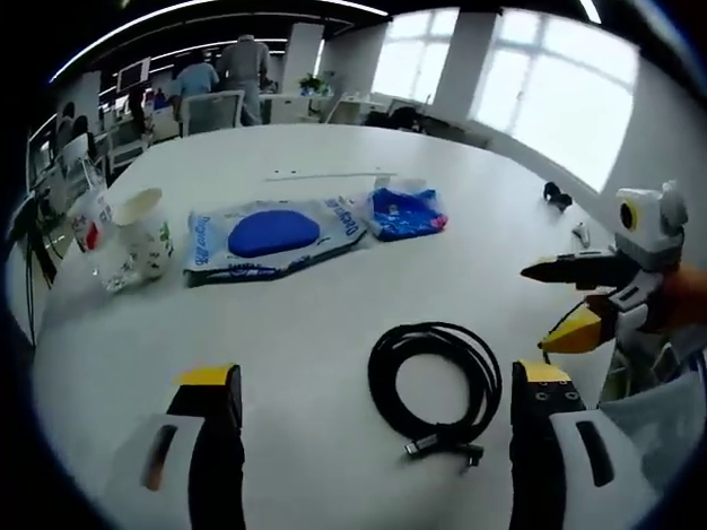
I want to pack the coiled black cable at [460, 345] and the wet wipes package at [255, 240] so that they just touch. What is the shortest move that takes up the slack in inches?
4.1
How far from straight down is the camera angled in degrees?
48
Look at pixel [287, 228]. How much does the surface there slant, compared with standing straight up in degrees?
87
